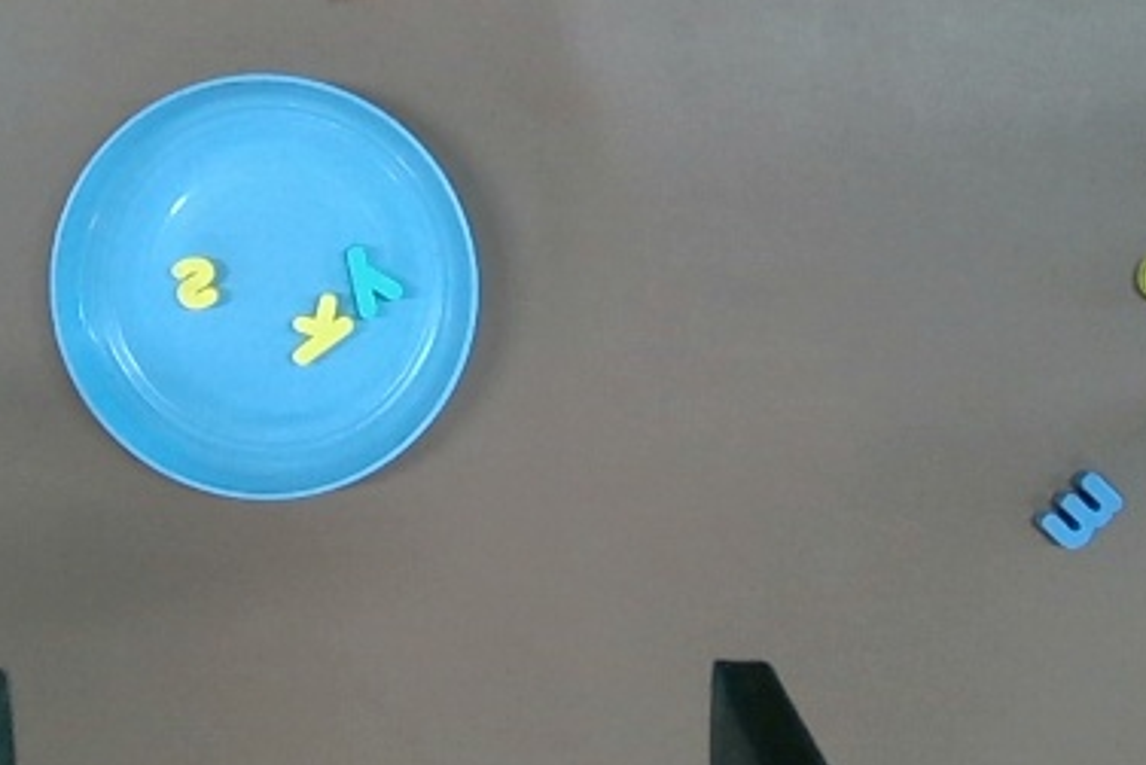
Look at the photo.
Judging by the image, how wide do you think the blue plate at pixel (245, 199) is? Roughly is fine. Around 20 centimeters.
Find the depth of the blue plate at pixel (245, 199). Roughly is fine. Around 56 centimeters.
